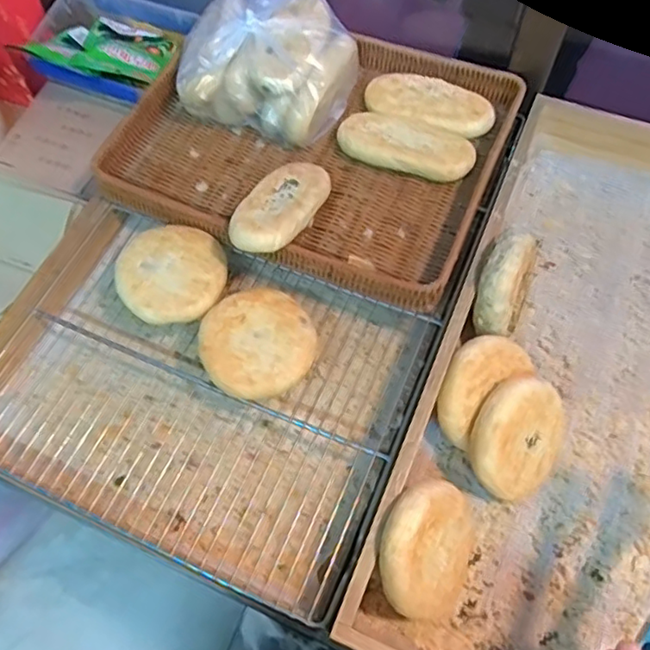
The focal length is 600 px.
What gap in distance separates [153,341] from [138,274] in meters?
0.075

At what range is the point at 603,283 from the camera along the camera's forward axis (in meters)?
0.675

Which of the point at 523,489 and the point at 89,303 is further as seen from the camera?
the point at 89,303

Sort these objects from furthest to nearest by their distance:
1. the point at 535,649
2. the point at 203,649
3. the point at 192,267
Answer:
the point at 203,649 > the point at 192,267 > the point at 535,649

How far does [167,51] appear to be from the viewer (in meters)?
0.836

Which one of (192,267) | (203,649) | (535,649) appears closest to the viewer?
(535,649)

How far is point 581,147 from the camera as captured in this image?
2.391 feet

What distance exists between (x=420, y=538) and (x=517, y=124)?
49.8 centimetres

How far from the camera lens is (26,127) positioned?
0.807 meters

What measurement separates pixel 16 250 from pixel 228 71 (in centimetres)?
34.7

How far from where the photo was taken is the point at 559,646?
0.510 metres

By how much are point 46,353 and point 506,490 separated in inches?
18.85

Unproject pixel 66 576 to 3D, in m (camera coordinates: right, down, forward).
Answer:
(-0.579, 0.564, 1.338)

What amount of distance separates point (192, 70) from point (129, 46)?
222 mm

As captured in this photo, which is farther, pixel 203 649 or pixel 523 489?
pixel 203 649

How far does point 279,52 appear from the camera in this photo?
0.658 metres

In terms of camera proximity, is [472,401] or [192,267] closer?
[472,401]

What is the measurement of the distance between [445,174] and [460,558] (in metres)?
0.389

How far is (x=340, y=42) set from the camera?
2.271 feet

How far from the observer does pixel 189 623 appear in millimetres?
1279

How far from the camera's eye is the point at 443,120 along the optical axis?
676 millimetres

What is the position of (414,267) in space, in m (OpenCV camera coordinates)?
(0.093, -0.060, 0.621)

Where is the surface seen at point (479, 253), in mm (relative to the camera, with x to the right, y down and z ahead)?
(155, -71, 597)
